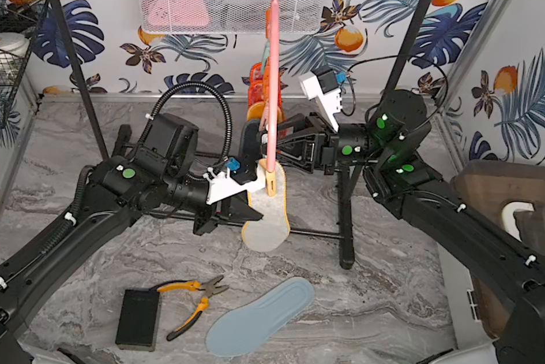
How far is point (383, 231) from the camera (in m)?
0.977
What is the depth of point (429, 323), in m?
0.852
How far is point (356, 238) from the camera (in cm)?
96.6
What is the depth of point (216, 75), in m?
1.219
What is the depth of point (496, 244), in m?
0.492
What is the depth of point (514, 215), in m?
0.762
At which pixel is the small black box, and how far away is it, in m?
(138, 315), 0.826 m
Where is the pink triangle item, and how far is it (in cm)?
(181, 5), 88.9 cm
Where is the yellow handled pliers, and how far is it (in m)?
(210, 288), 0.884 m
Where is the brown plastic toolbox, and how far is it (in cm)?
(538, 205), 81.9 cm
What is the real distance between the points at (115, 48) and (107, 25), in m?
0.074
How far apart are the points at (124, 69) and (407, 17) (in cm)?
75.2
